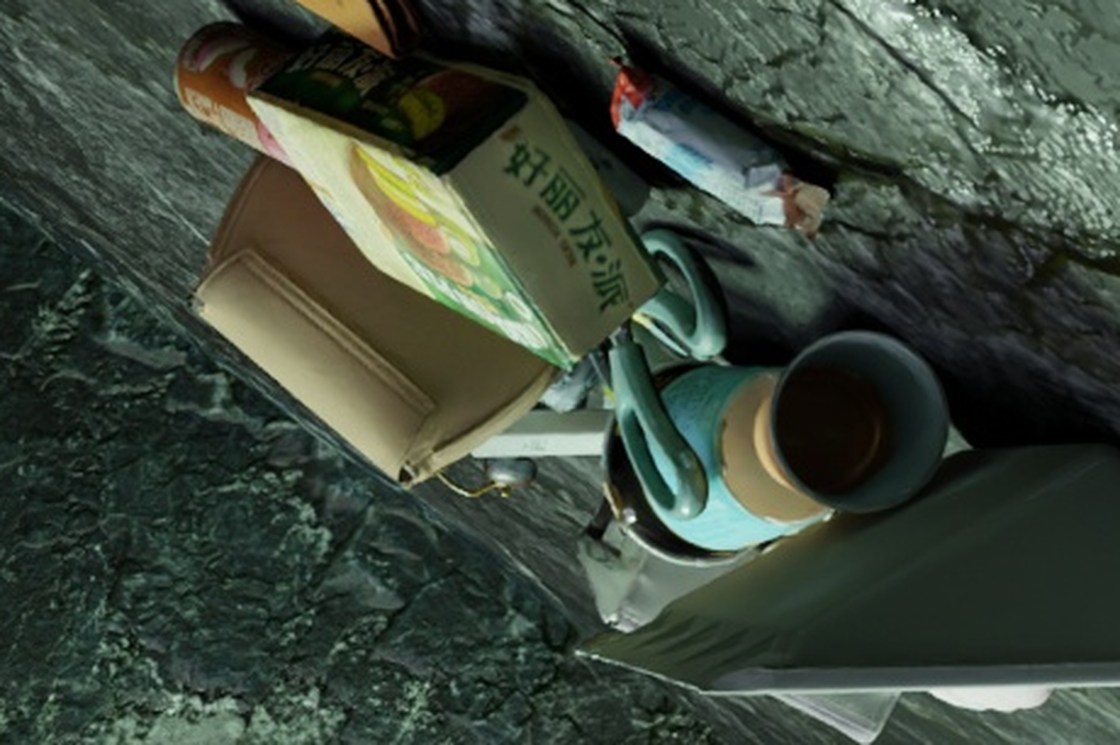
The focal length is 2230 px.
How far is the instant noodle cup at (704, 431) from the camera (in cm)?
113.3
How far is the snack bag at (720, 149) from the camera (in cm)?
85.3
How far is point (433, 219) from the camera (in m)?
0.999
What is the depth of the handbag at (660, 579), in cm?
142.0
